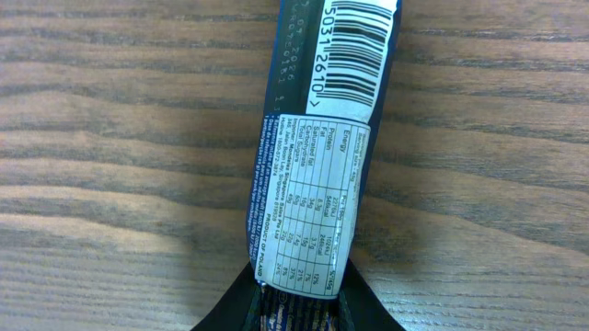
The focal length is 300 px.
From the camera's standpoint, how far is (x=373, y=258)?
0.097m

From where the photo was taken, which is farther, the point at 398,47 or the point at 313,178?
the point at 398,47

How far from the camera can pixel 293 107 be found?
0.236ft

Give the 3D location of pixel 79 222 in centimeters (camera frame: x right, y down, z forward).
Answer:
(-7.7, 2.0, 10.5)

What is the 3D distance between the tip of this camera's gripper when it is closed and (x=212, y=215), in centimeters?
3.3

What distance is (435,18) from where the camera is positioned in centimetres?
9.2

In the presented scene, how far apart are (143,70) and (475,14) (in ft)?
0.355

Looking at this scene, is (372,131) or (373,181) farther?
(373,181)

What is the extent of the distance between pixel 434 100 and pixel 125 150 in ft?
0.340

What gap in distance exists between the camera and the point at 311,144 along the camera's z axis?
0.071m

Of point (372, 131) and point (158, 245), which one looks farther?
point (158, 245)

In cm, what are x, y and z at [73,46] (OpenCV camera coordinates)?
(-7.7, -4.1, 10.2)

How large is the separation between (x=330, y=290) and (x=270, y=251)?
1.7 centimetres

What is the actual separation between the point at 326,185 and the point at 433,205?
4.5 cm

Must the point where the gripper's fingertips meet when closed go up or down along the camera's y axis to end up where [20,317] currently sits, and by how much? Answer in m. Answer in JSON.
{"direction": "down", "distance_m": 0.022}

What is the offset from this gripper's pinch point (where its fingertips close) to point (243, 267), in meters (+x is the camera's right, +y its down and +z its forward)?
(-0.017, 0.000, 0.006)

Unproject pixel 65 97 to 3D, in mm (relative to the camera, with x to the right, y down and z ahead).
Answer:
(-81, -24, 103)

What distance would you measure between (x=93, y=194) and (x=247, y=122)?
6.1 centimetres

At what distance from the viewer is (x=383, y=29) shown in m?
0.070

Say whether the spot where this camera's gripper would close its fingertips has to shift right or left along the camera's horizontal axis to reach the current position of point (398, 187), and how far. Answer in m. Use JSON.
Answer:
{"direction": "right", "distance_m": 0.033}

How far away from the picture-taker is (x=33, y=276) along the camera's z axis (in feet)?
0.355

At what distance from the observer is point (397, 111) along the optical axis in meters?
0.094

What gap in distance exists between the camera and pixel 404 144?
9.4cm

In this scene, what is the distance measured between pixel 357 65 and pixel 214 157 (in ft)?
0.180

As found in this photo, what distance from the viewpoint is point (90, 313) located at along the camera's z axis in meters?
0.107
